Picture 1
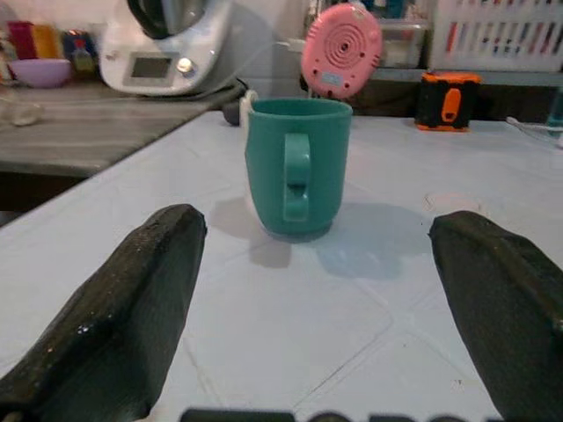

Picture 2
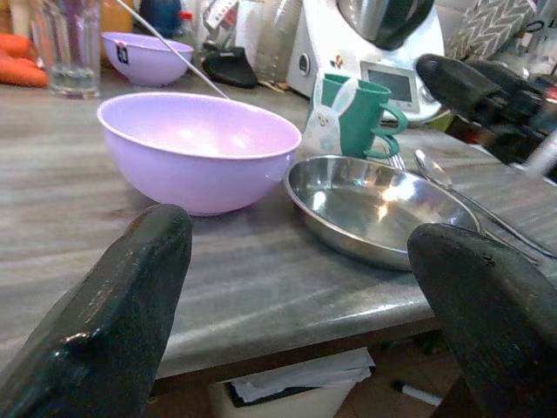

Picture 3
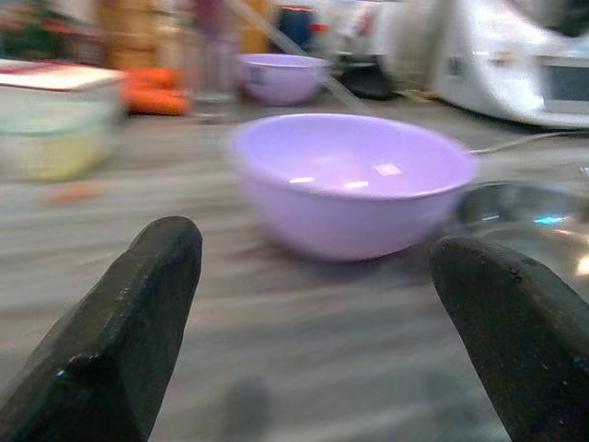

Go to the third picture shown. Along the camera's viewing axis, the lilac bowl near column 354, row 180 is 10.9 in out.
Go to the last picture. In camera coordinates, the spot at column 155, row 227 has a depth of 3.5 in.
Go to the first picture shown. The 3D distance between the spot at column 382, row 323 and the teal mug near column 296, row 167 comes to 4.0 in.
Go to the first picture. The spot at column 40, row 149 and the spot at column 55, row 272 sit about 12.5 in from each other.
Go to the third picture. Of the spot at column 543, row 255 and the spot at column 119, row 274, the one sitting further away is the spot at column 543, row 255.
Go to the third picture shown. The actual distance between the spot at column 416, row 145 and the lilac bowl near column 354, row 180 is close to 1.9 in.
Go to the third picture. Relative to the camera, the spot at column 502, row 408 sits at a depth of 3.0 in.
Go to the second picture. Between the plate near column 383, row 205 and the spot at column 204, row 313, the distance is 7.9 in.
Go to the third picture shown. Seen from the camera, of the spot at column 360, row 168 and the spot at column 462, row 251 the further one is the spot at column 360, row 168.
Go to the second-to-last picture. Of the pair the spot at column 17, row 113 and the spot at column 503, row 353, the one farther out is the spot at column 17, row 113.
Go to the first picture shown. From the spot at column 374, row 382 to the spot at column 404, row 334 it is 1.5 in.
